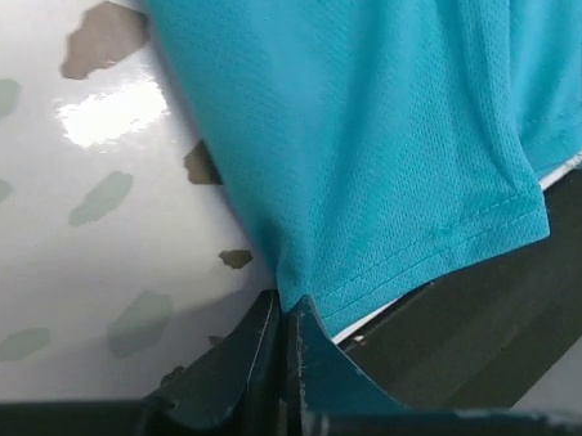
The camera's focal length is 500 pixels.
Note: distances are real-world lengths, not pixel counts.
range the spot at (316, 252) to the spot at (558, 161): 11.8 cm
sensor-to-spot at (558, 161) distance: 20.0 cm
sensor-to-spot at (242, 94) distance: 12.0 cm
additional distance the spot at (316, 252) beyond the spot at (269, 167): 2.1 cm
shallower of the spot at (97, 234) and the spot at (317, 353): the spot at (317, 353)
the spot at (232, 109) depth: 12.0 cm
